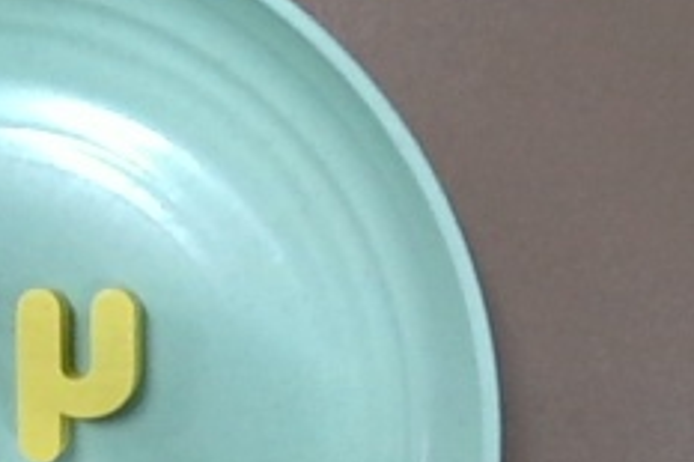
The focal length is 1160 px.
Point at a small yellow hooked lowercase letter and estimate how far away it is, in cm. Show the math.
Pixel: (58, 397)
Opposite edges: (19, 377), (141, 377)
Size in pixels = 141 - 19 = 122 px
Actual size: about 2.4 cm
Distance from the camera = focal length * actual size / size in pixels = 1160 * 2.4 / 122 = 22.8 cm
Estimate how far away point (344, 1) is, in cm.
22.4
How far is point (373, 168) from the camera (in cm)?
20.7
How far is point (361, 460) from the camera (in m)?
0.23
